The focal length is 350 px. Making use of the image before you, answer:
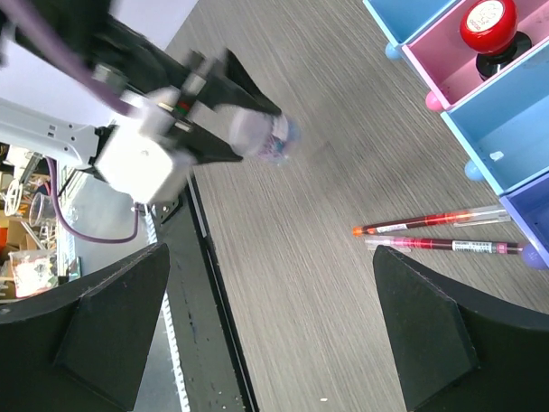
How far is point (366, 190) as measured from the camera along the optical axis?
0.375 metres

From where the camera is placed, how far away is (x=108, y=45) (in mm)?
248

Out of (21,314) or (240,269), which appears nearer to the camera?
(21,314)

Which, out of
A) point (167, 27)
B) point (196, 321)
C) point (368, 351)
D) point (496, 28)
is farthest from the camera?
point (167, 27)

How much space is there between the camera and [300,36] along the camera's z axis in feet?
1.605

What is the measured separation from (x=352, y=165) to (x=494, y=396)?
338 mm

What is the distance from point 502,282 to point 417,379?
0.223 metres

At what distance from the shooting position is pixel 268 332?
42.8 centimetres

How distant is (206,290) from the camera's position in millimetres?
522

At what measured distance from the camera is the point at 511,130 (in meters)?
0.290

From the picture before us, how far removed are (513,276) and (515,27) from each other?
0.184 m

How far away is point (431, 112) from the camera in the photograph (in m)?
0.342

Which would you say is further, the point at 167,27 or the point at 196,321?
the point at 167,27

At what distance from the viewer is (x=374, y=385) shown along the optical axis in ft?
1.082

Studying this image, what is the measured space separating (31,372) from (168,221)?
0.577 meters

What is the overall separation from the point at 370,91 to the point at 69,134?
0.419 metres

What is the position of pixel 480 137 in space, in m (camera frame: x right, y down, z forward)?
(0.179, -0.059, 0.303)

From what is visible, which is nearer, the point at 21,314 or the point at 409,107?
the point at 21,314

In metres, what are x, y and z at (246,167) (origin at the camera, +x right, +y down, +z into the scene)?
(-0.040, -0.055, 0.514)

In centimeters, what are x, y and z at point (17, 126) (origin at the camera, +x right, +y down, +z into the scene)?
(-33.3, -10.4, 45.7)

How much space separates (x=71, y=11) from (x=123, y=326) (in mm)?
192

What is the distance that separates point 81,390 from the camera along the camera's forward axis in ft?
0.277

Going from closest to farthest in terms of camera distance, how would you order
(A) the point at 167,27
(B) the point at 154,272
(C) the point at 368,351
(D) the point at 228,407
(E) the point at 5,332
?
(E) the point at 5,332, (B) the point at 154,272, (C) the point at 368,351, (D) the point at 228,407, (A) the point at 167,27
